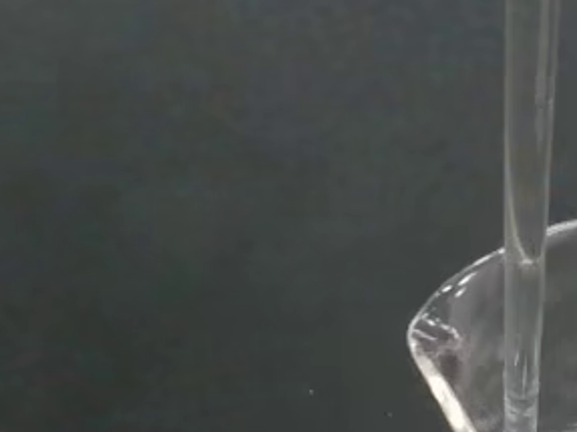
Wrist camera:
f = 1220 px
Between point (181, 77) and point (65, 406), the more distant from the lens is point (181, 77).
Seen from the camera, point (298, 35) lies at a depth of 42.9 centimeters.
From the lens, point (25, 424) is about 35.8 centimeters away.
